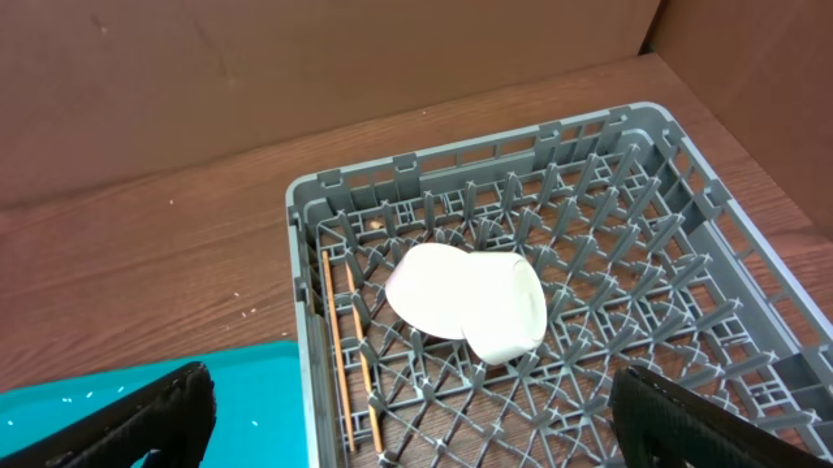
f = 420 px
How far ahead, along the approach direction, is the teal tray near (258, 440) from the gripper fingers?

25.1 cm

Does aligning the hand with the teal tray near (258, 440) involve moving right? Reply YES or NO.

NO

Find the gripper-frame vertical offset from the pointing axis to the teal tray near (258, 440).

32.7 cm down

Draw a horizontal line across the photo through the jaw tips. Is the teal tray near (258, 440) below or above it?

below

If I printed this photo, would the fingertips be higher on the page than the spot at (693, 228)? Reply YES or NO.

NO

